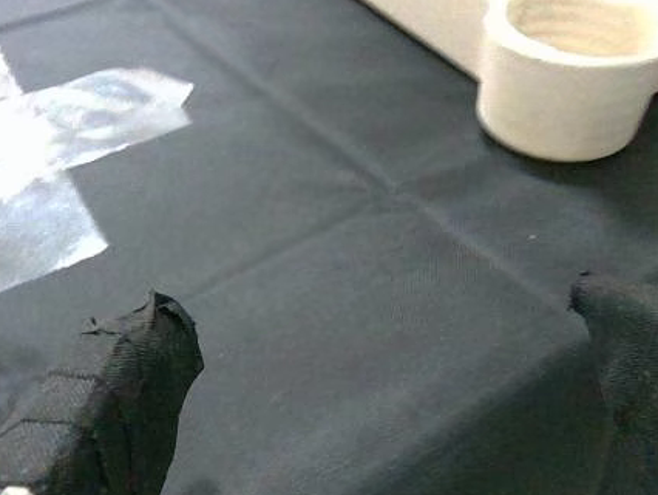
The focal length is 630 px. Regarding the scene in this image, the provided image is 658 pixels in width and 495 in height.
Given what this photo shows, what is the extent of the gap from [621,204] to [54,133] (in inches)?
8.09

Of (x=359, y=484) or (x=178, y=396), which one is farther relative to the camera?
(x=359, y=484)

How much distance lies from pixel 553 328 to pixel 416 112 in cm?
11.0

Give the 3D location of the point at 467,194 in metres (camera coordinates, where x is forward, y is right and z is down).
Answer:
(0.207, 0.046, -0.017)

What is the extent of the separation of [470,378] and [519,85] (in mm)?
103

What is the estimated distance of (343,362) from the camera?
0.533ft

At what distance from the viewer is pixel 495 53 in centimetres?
20.8

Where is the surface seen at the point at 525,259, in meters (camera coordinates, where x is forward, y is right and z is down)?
(0.185, 0.059, 0.004)

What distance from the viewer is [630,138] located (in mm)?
216

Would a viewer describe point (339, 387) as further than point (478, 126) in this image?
No

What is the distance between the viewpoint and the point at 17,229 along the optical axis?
20.2 centimetres

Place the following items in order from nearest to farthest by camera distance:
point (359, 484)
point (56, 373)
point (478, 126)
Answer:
1. point (56, 373)
2. point (359, 484)
3. point (478, 126)

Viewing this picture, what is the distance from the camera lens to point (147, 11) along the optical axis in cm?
30.8

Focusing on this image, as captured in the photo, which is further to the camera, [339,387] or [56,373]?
[339,387]

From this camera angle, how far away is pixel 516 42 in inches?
7.83

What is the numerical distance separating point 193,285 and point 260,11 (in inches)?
7.00

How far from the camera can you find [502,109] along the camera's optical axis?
0.215 metres

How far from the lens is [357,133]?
236 millimetres

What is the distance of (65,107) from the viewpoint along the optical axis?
0.823 ft

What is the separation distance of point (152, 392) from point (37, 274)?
0.122 metres

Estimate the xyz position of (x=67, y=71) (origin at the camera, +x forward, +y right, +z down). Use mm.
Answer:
(270, -113, -75)

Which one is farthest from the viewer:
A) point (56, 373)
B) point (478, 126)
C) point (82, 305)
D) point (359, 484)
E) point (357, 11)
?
point (357, 11)

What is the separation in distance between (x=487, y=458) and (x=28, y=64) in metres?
0.247
